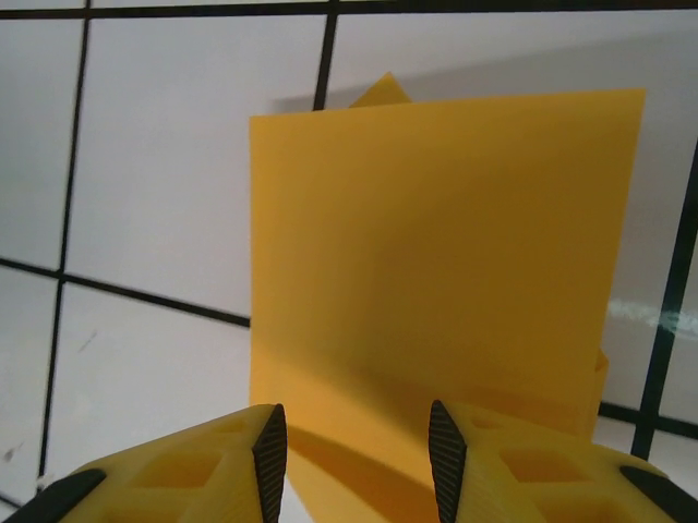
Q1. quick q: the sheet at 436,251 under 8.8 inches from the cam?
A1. yes

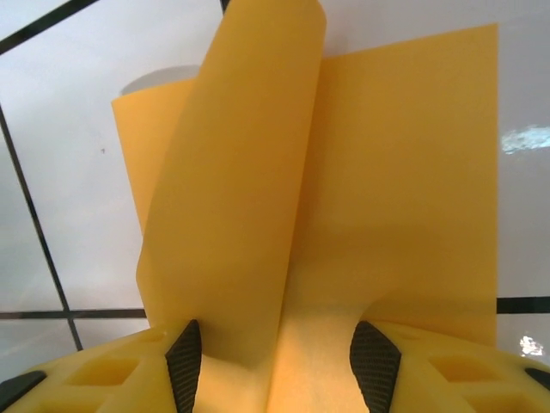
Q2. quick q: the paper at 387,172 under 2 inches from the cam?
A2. no

